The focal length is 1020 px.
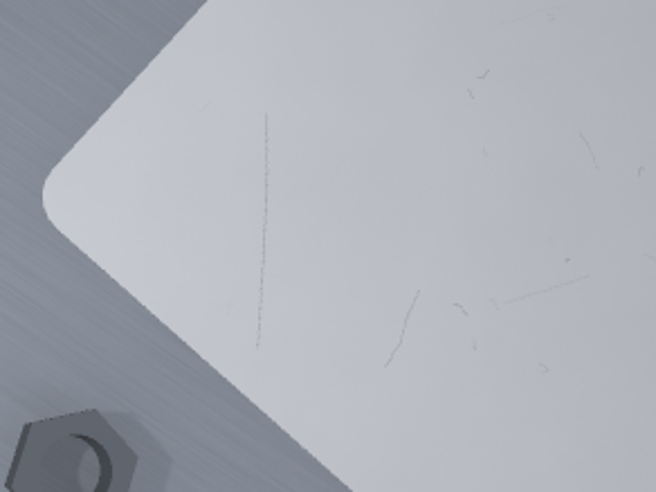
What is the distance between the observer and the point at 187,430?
0.25 m

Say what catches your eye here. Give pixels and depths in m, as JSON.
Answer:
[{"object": "nut", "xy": [108, 472], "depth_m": 0.227}]

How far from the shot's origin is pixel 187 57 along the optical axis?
0.868ft

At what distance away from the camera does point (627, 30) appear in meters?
0.32

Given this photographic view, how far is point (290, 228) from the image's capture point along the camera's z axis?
0.27 m

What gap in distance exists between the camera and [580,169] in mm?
308

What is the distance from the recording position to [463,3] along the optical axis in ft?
0.99

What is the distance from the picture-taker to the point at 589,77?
31.5 cm
